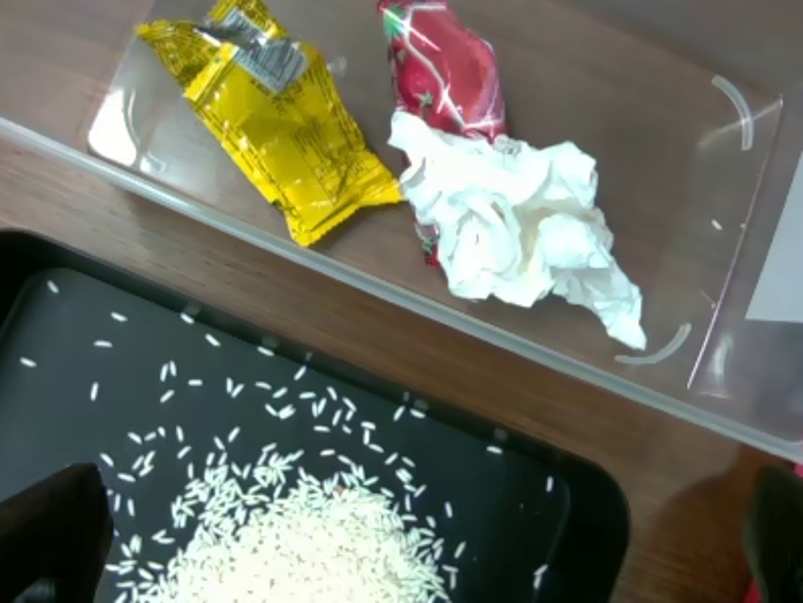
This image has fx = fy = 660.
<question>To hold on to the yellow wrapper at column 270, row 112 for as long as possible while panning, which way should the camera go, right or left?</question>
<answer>Left.</answer>
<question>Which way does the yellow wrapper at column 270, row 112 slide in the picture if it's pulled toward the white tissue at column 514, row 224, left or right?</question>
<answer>Right.</answer>
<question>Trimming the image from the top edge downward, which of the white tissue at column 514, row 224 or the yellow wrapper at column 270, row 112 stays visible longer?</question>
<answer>The white tissue.</answer>
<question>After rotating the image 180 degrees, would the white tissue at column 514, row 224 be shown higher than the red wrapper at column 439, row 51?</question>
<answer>Yes.</answer>
